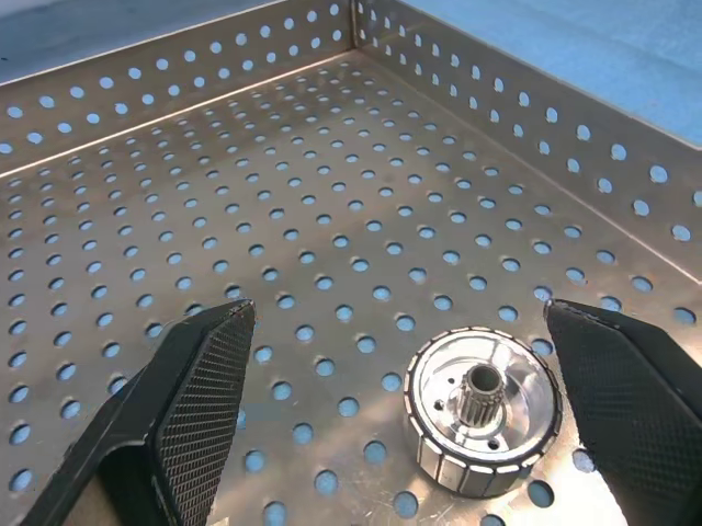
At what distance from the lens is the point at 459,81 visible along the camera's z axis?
0.250 m

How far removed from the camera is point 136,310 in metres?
0.201

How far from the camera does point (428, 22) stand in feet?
0.815

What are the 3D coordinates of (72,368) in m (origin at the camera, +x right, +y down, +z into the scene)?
(-0.118, 0.046, 0.188)

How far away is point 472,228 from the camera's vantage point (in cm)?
21.7

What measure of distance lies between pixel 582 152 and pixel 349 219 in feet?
0.384

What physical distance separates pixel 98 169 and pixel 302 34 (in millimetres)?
161

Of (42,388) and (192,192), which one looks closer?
(42,388)

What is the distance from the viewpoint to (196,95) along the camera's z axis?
11.47 inches

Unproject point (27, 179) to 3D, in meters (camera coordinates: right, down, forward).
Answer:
(-0.196, -0.052, 0.266)

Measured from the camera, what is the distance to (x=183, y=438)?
0.065 meters

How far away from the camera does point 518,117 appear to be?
22.7 cm

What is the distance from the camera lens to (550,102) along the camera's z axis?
207 mm

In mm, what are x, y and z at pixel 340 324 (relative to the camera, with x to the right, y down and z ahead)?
(-2, 27, 192)

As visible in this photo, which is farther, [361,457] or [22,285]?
[22,285]

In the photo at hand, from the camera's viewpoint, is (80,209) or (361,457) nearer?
(361,457)

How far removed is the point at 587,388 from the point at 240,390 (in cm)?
7.1

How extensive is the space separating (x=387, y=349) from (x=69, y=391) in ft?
0.439

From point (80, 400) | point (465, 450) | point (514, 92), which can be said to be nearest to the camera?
point (465, 450)

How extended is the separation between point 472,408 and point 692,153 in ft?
0.432

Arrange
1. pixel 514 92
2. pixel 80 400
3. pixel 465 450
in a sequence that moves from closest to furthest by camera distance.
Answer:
pixel 465 450, pixel 80 400, pixel 514 92

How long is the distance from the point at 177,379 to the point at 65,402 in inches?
5.77

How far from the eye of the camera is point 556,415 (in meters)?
0.129
